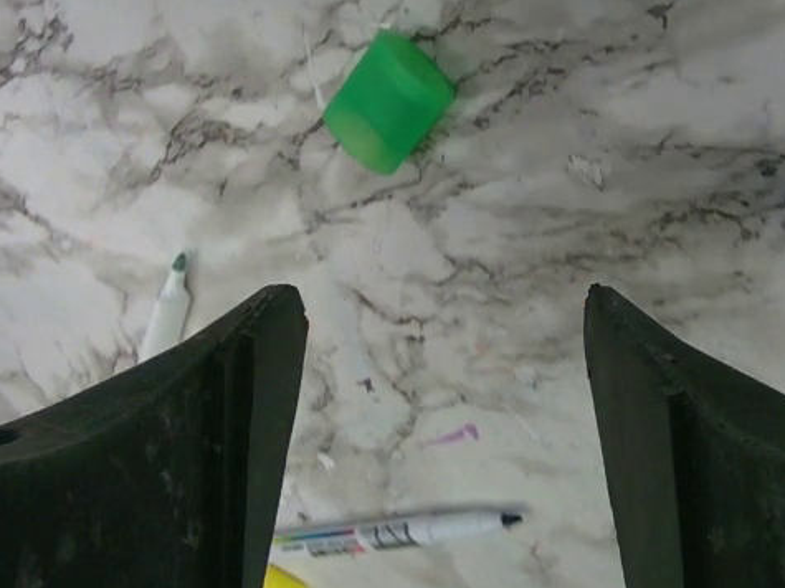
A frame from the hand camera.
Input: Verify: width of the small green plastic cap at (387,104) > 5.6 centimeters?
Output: No.
